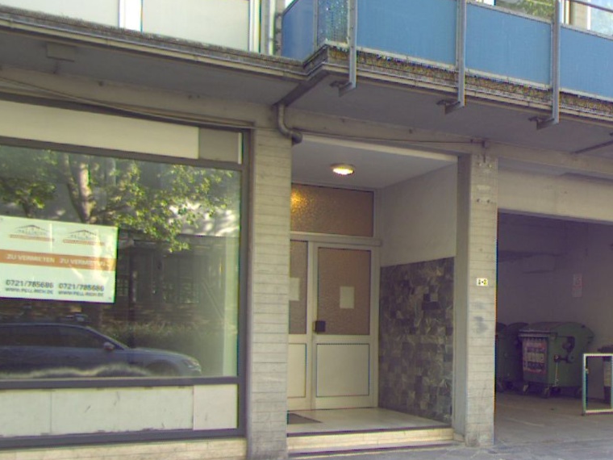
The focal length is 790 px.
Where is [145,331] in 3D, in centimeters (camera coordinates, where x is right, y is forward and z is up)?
(-268, 1430, -169)

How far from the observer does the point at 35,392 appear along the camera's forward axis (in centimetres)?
778

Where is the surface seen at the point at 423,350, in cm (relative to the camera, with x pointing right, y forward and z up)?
(149, 1002, -147)

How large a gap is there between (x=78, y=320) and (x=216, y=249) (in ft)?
43.7

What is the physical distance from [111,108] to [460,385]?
183 inches

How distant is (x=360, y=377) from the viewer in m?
11.4

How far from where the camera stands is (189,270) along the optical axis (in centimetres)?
1052

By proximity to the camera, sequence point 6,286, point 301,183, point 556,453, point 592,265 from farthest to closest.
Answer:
point 592,265
point 301,183
point 556,453
point 6,286

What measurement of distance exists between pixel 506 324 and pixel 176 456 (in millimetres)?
9570

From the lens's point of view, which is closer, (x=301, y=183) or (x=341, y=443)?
(x=341, y=443)

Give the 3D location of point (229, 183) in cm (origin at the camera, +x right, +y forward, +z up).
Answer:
(-80, 913, 47)

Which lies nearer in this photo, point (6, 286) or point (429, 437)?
point (6, 286)

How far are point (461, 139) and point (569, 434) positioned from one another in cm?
381

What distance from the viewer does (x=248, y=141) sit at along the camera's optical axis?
8.58 m

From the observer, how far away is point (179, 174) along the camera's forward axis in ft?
30.9

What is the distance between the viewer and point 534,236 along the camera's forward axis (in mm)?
15725

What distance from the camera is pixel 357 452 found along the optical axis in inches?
332

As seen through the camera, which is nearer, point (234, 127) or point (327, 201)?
point (234, 127)

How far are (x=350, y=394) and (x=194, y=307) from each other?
263 cm

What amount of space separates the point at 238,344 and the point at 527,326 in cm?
840

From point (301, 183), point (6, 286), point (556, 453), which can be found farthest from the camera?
point (301, 183)

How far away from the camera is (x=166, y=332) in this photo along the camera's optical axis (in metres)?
12.4

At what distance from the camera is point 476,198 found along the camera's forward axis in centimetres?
936
